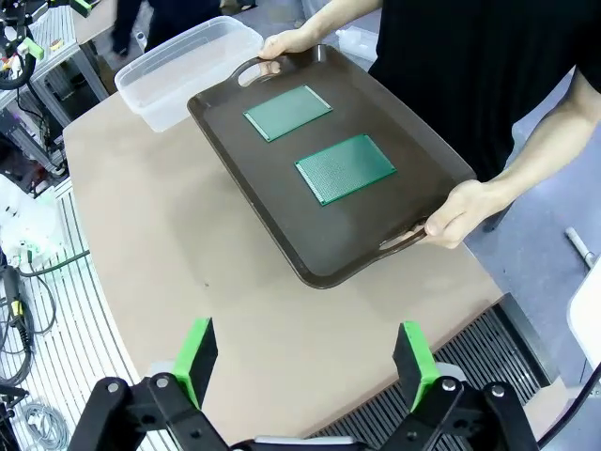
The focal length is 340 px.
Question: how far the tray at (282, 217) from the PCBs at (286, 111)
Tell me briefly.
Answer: 0.19 m

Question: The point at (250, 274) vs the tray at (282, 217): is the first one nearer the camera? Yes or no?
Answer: no

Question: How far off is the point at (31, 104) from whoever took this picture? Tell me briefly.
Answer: It's about 1.25 m away.

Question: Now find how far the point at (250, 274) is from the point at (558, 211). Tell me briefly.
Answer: Best guess: 1.77 m.

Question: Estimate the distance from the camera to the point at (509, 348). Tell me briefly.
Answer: Around 0.46 m.

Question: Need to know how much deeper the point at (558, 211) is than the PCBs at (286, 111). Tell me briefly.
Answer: Looks like 0.98 m.

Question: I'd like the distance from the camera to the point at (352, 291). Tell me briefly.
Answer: About 0.54 m from the camera.

